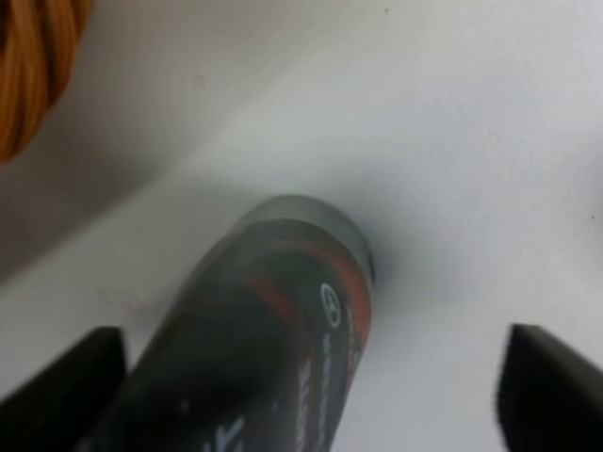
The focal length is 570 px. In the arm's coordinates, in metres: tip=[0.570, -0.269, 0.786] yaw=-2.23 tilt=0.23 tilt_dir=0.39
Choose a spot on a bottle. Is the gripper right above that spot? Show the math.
Bottle: at (272, 312)
Going straight down, the gripper lands at: (322, 375)
Error right in the image ≈ -0.005 m
Error up in the image ≈ 0.024 m
Image right, in the arm's axes = (cos(yaw), sin(yaw)) = (cos(-2.23), sin(-2.23)) = (-0.612, -0.790)
Image up, in the arm's axes = (-sin(yaw), cos(yaw)) = (0.790, -0.612)
Move = error right × image right + error up × image up = -0.005 × (-0.612, -0.790) + 0.024 × (0.790, -0.612) = (0.022, -0.011) m
Target = tip + move = (0.570, -0.269) + (0.022, -0.011) = (0.592, -0.280) m
Length of the move = √(0.022² + (-0.011)²) = 0.025 m
Lined up (within 0.02 m)? 0.025 ≥ 0.02, so no
